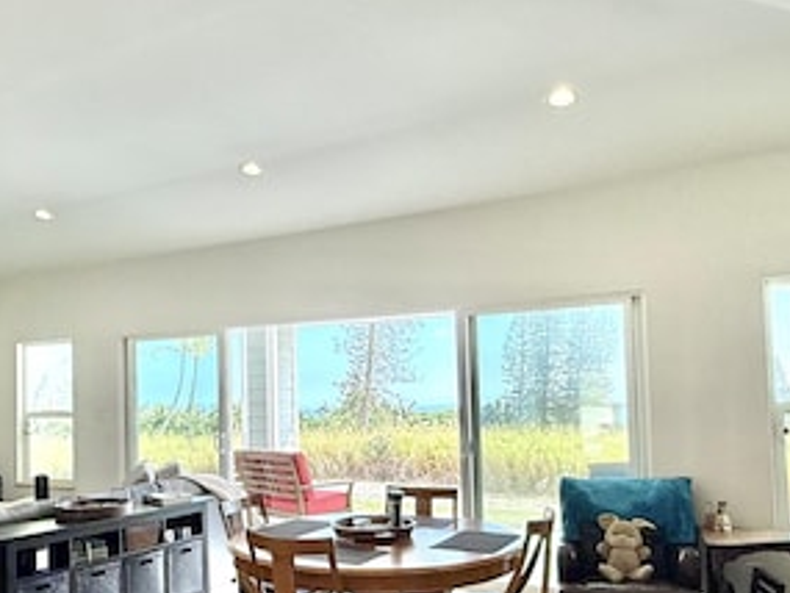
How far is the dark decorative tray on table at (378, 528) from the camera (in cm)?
350.6
